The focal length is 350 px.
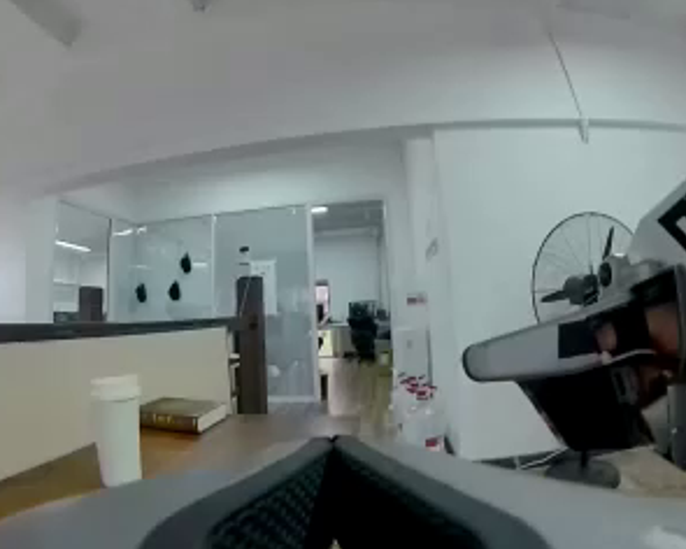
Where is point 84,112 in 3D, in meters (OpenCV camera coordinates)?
(-2.217, -1.392, 2.438)

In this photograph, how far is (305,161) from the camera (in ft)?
13.82

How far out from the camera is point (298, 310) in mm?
4110

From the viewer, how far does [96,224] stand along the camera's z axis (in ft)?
12.65

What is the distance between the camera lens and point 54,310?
3122 millimetres

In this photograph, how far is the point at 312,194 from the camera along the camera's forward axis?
4.18 meters

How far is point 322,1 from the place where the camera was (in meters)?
2.29

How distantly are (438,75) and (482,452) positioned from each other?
8.036ft

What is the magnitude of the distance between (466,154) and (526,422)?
67.37 inches

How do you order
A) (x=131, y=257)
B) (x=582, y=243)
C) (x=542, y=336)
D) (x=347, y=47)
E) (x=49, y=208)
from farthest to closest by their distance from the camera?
(x=131, y=257) → (x=49, y=208) → (x=347, y=47) → (x=582, y=243) → (x=542, y=336)

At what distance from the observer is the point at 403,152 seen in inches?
159.81

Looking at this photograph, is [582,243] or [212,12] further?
[212,12]

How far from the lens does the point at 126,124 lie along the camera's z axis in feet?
7.77

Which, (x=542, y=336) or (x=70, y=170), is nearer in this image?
(x=542, y=336)

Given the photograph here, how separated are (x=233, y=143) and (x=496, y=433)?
2.53m

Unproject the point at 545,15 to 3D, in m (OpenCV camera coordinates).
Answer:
(1.562, -1.986, 2.105)

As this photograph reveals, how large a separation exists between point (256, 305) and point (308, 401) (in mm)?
2241

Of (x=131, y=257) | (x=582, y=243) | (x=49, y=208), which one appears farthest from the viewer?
(x=131, y=257)

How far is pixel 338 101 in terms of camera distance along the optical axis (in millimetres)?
2190

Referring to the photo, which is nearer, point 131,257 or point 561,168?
point 561,168

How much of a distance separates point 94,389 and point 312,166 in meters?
4.02

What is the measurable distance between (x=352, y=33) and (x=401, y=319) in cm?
237.7

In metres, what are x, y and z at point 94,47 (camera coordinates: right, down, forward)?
(-2.319, -2.123, 2.502)
